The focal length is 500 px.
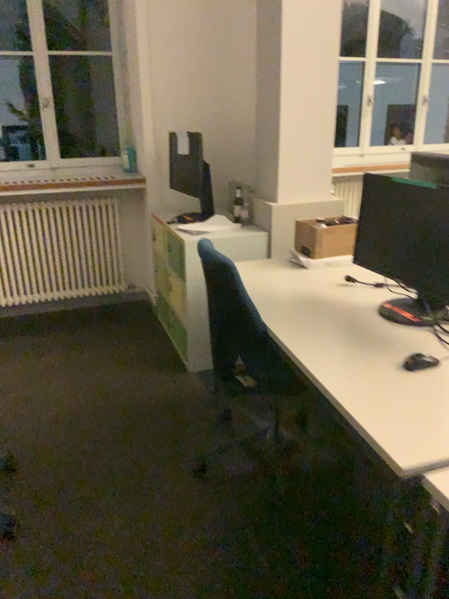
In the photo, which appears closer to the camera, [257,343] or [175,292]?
[257,343]

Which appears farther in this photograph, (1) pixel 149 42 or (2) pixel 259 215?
(1) pixel 149 42

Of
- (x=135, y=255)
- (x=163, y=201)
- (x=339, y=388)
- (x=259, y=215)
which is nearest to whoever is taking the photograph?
(x=339, y=388)

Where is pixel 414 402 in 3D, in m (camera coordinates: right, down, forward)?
(0.50, 0.29, 1.29)

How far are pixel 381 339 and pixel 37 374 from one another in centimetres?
210

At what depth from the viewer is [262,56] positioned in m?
2.85

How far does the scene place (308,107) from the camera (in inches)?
106

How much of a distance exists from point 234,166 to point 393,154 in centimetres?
156

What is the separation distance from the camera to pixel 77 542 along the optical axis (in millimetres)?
1780

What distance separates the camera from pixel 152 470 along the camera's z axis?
2.13m

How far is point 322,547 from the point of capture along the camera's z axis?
1749 mm

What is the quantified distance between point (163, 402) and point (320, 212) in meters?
1.37

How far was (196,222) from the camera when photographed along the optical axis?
3068mm

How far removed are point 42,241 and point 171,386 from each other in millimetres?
1608

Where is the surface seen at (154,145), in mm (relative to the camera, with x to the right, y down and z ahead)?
(-495, -1057, 3555)

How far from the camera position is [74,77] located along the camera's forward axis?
431cm

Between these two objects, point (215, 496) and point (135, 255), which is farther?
point (135, 255)

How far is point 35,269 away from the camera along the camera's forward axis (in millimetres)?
3691

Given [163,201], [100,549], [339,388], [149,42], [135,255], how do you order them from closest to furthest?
[339,388] → [100,549] → [149,42] → [163,201] → [135,255]

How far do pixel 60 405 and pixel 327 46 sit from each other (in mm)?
2363

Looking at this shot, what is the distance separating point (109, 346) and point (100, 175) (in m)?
1.23

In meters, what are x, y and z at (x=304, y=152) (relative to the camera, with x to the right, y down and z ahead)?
(0.45, -0.79, 2.78)

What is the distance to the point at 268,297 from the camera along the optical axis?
6.67ft
